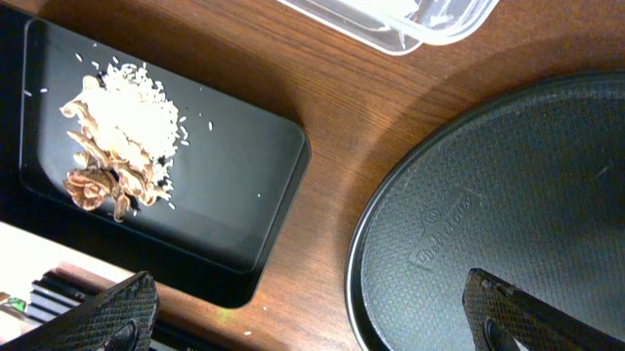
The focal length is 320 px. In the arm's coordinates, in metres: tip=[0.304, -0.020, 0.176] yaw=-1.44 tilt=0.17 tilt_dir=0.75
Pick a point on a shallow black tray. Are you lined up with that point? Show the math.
Shallow black tray: pixel (200, 244)
Spot straight below the gripper: (334, 148)
Error right in the image ≈ -0.130 m
Error up in the image ≈ -0.103 m
Image right, in the arm's axes = (cos(yaw), sin(yaw)) = (cos(-1.44), sin(-1.44)) = (0.130, -0.991)
Image up, in the arm's axes = (-sin(yaw), cos(yaw)) = (0.991, 0.130)
Move = error right · image right + error up · image up = -0.130 · (0.130, -0.991) + (-0.103) · (0.991, 0.130) = (-0.119, 0.115) m
New position = tip + move = (0.304, -0.020) + (-0.119, 0.115) = (0.185, 0.095) m
Length of the move = √((-0.119)² + 0.115²) = 0.165 m
Lined up (within 0.02 m)? 0.165 ≥ 0.02, so no
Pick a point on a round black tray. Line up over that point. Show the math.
Round black tray: pixel (498, 201)
Spot straight below the gripper: (334, 148)
Error right in the image ≈ 0.141 m
Error up in the image ≈ -0.041 m
Image right, in the arm's axes = (cos(yaw), sin(yaw)) = (cos(-1.44), sin(-1.44)) = (0.130, -0.991)
Image up, in the arm's axes = (-sin(yaw), cos(yaw)) = (0.991, 0.130)
Move = error right · image right + error up · image up = 0.141 · (0.130, -0.991) + (-0.041) · (0.991, 0.130) = (-0.022, -0.145) m
New position = tip + move = (0.304, -0.020) + (-0.022, -0.145) = (0.282, -0.165) m
Length of the move = √((-0.022)² + (-0.145)²) = 0.147 m
Lined up before the move (within 0.02 m)? 0.147 ≥ 0.02, so no
